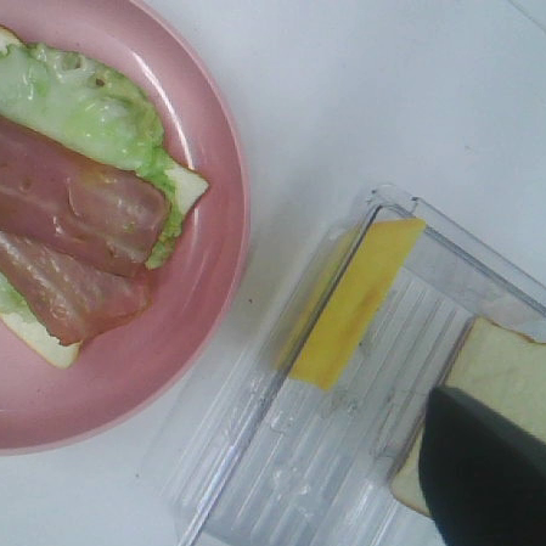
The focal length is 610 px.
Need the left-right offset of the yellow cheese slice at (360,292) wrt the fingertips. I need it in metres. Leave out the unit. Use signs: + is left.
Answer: -0.067
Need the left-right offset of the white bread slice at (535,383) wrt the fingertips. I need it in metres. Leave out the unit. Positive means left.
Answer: -0.157
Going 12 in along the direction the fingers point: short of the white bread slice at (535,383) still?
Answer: No
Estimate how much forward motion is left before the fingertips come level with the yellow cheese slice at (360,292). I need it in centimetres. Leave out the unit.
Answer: 12.6
